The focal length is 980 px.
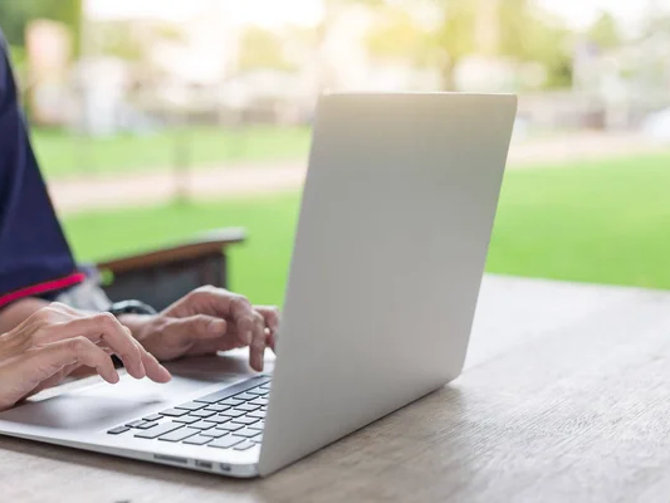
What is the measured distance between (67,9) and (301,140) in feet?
7.87

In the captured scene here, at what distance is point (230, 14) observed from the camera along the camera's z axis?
7620 millimetres

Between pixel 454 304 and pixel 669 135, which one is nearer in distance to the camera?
pixel 454 304

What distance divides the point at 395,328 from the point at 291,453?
0.15 meters

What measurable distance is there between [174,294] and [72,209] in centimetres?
573

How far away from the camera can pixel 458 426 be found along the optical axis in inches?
32.1

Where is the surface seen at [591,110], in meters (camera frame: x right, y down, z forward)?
(1.74, -0.96, 6.63)

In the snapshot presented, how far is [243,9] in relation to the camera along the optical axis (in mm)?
7504

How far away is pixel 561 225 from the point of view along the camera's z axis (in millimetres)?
7085

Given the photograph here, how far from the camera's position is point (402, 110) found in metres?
0.71

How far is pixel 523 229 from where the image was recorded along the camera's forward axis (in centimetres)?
696

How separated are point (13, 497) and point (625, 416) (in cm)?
51

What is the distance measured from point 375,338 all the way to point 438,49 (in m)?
5.37

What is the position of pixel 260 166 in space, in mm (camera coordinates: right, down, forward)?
(-745, -852, 9781)

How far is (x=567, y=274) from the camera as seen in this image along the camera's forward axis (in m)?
5.73

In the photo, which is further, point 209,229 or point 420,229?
point 209,229

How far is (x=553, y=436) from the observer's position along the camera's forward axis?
2.58 feet

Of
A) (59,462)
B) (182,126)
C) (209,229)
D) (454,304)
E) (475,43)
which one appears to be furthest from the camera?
(182,126)

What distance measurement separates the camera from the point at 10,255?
123 cm

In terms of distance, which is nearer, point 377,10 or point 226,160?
point 377,10

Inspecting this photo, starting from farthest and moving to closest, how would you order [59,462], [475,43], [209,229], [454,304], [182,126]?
[182,126] > [209,229] > [475,43] > [454,304] > [59,462]

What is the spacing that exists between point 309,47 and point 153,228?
69.0 inches

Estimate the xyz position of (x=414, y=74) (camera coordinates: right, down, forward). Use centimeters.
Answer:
(53, -119, 659)
